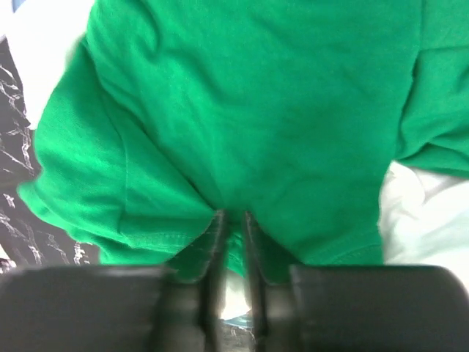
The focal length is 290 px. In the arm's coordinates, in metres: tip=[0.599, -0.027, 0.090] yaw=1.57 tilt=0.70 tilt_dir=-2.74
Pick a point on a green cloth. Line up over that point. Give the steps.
Green cloth: pixel (274, 109)
Where the gripper would land: (234, 216)
Gap right in the image ≈ 0.019 m
Gap up in the image ≈ 0.054 m
Image right, in the arm's axes = (cos(yaw), sin(yaw)) = (cos(1.57), sin(1.57)) = (0.001, 1.000)
Image up, in the arm's axes = (-sin(yaw), cos(yaw)) = (-1.000, 0.001)
Move = gap right * image right + gap up * image up = 0.019 * (0.001, 1.000) + 0.054 * (-1.000, 0.001) = (-0.054, 0.019) m
Target = tip + move = (0.599, -0.027) + (-0.054, 0.019) = (0.545, -0.008) m
Distance to move = sqrt((-0.054)^2 + 0.019^2) = 0.057 m
Lined up to begin with (within 0.02 m)? 0.057 >= 0.02, so no
